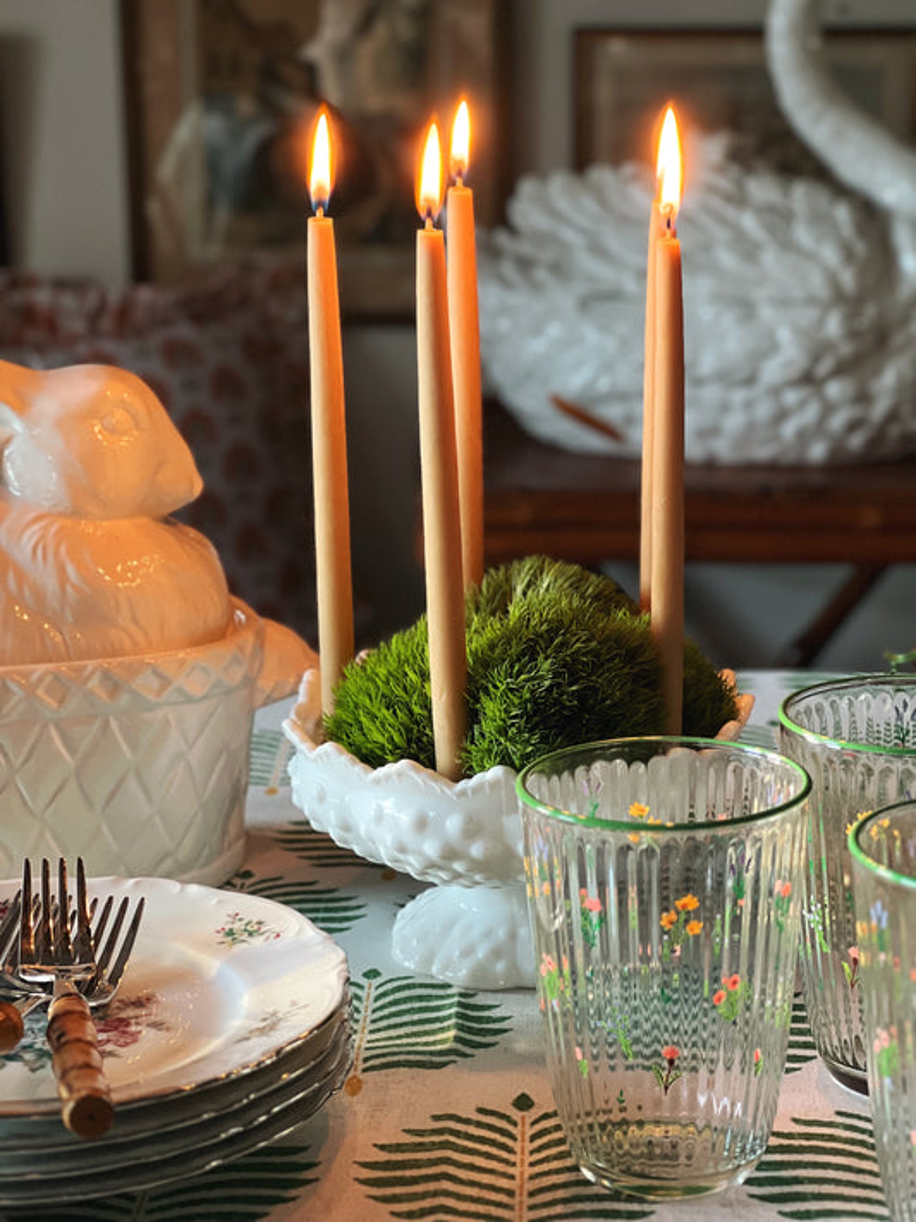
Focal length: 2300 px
(1) Say the depth of the silver fork at (62, 977). A rough figure will do. Tell me briefly.
Solution: The silver fork at (62, 977) sits about 677 mm away.
(2) Would you say the moss sphere in bowl at (525, 674) is behind the painted floral glass tumbler at (665, 951), depth-wise, from the camera's view?
Solution: yes
(3) The spot at pixel (193, 628) to the lit taper candle at (437, 475), how far? A rough figure will do. Tell me briefly.
Solution: roughly 151 mm
(4) Verify: the lit taper candle at (437, 475) has smaller depth from the camera than the spot at pixel (193, 628).
Solution: yes
(5) Straight-line distance, the painted floral glass tumbler at (665, 951) to the moss sphere in bowl at (525, 674)? A rough figure will do. Tell me briefly.
Solution: Around 131 mm, point to point.
(6) Which is closest to the camera between the spot at pixel (748, 758) and the spot at pixel (196, 707)? Tell me briefly.
Solution: Should be the spot at pixel (748, 758).
